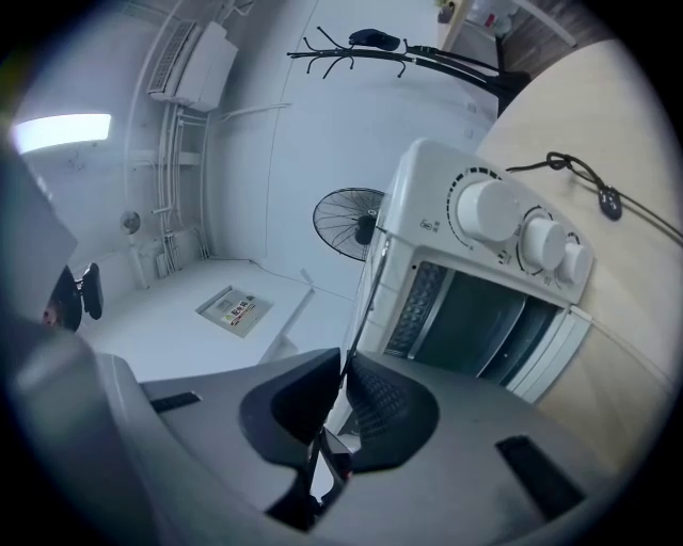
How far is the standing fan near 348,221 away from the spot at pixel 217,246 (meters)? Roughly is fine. 1.9 meters.
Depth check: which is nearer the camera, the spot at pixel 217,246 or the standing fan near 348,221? The standing fan near 348,221.
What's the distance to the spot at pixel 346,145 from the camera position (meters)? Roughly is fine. 1.2 meters.
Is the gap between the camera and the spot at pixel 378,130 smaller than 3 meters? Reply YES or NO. YES.
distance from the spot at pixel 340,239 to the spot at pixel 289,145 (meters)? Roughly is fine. 1.1 meters.
